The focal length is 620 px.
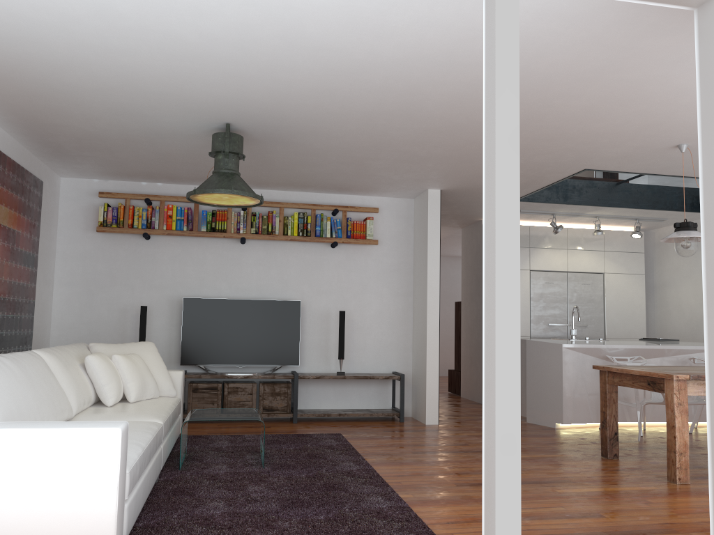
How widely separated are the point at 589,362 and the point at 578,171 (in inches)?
81.3

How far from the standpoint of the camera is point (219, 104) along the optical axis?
13.9 ft

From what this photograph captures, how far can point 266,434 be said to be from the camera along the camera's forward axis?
5.59m

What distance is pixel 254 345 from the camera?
6.54 m

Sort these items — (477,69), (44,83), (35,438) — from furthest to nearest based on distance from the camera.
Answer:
1. (44,83)
2. (477,69)
3. (35,438)

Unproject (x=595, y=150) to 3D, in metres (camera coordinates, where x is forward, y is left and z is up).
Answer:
(5.11, -1.97, 0.97)

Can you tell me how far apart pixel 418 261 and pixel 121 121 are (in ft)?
11.6

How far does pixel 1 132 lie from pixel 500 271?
4464 mm

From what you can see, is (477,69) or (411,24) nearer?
(411,24)

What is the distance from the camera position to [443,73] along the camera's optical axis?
11.9 ft

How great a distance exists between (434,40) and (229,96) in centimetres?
151

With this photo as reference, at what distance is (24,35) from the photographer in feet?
10.7

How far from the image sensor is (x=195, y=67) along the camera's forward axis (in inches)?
143

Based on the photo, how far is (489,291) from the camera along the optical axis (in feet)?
6.76

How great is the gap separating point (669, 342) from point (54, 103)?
668cm

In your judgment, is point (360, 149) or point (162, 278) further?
point (162, 278)

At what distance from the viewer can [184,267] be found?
262 inches

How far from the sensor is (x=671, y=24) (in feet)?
9.83

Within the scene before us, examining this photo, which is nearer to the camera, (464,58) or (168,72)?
(464,58)

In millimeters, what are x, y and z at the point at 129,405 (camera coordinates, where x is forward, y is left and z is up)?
(4467, 1645, -995)

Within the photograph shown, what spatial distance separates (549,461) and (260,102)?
3.44 m

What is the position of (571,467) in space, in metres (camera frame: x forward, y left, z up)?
(4.59, -1.59, -1.49)

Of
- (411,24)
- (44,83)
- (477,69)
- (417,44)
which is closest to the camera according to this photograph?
(411,24)
